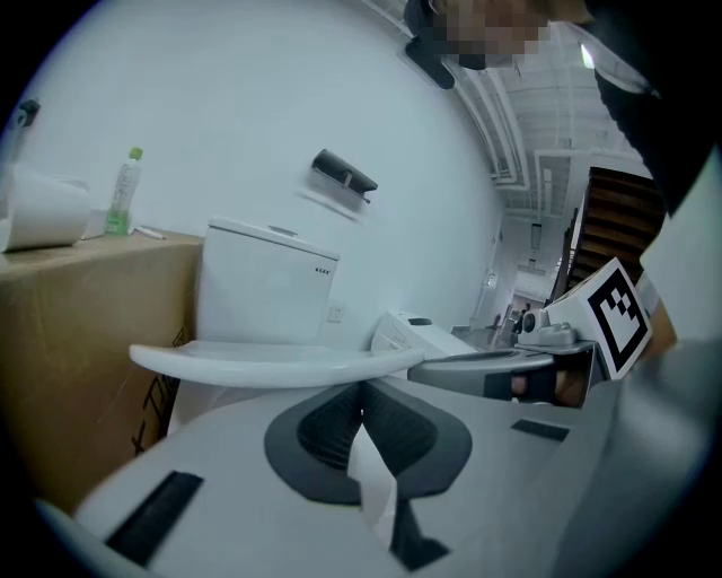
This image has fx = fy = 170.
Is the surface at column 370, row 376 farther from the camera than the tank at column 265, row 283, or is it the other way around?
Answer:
The tank at column 265, row 283
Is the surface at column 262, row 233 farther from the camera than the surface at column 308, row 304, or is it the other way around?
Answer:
The surface at column 308, row 304
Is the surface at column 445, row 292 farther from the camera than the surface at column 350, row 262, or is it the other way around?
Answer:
The surface at column 445, row 292
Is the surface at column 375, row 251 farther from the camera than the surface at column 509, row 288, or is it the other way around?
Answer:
The surface at column 509, row 288
